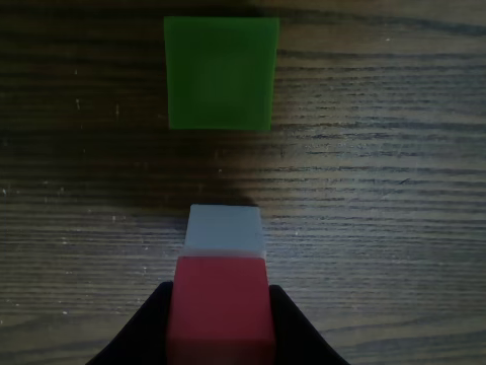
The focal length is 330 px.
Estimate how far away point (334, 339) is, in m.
0.16
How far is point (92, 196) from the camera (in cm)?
12.3
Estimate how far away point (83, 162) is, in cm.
11.7
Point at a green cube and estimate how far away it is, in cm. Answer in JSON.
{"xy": [221, 49], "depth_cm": 7.7}
